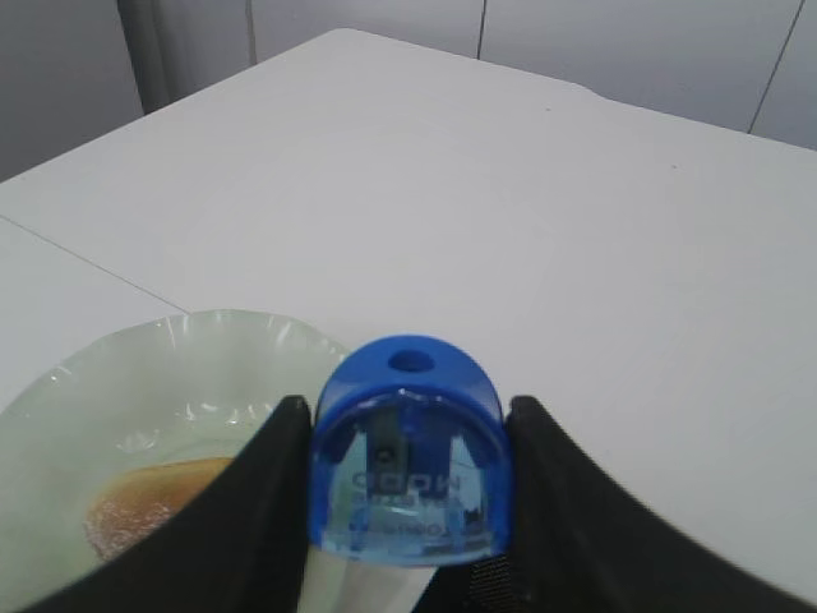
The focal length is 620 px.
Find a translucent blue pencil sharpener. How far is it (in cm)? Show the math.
Position in the image: (410, 488)
Endpoints: (410, 336), (410, 565)
Size in the image = 565 - 336 = 229 px
True size ≈ 4.0 cm
Depth = focal length · true size / size in the image = 620 · 4.0 / 229 = 10.8 cm
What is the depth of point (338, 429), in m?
0.102
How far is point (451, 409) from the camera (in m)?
0.100
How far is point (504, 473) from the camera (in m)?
0.105
